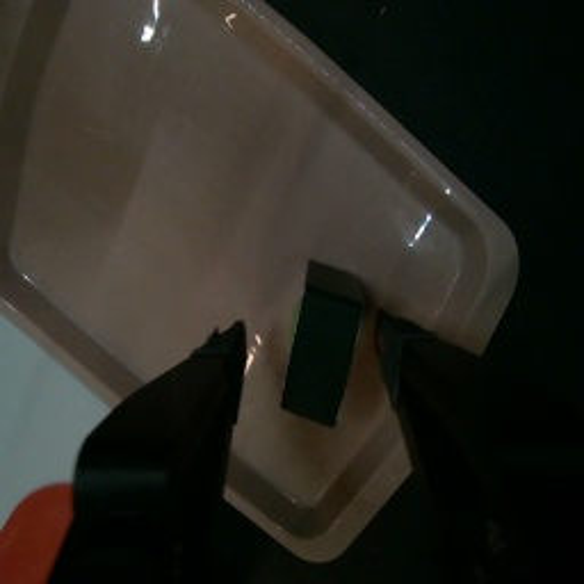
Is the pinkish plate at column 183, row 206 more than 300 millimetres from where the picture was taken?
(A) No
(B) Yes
(A) No
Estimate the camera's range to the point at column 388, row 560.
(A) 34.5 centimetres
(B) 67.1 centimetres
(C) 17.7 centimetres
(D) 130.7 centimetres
(C) 17.7 centimetres
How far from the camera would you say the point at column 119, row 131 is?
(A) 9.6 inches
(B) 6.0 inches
(B) 6.0 inches
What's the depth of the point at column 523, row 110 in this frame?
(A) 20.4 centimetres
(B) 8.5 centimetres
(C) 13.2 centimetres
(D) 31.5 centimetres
(C) 13.2 centimetres
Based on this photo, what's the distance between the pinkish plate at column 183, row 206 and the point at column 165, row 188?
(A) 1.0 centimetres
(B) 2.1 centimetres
(A) 1.0 centimetres
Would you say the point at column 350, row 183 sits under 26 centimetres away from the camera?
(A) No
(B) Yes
(B) Yes
